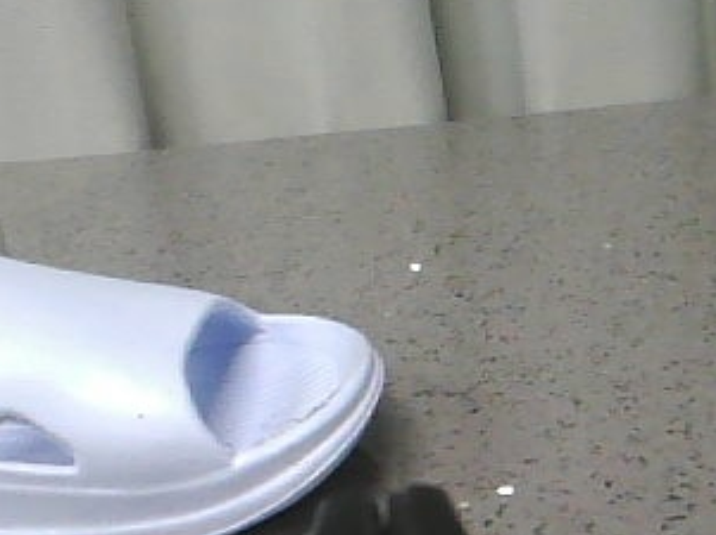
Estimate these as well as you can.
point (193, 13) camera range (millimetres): 656
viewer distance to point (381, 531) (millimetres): 103
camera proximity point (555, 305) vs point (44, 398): point (44, 398)
